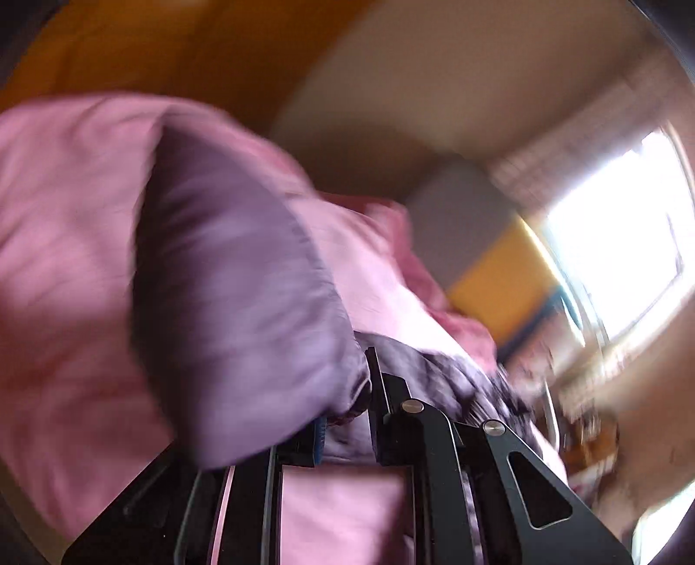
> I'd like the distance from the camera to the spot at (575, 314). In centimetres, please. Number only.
98.1
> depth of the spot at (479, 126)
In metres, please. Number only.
0.963
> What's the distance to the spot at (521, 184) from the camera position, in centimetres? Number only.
94.7
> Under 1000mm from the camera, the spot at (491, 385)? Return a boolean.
True
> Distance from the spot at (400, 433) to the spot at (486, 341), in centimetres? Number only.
106.6
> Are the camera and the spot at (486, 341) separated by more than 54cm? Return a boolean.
True
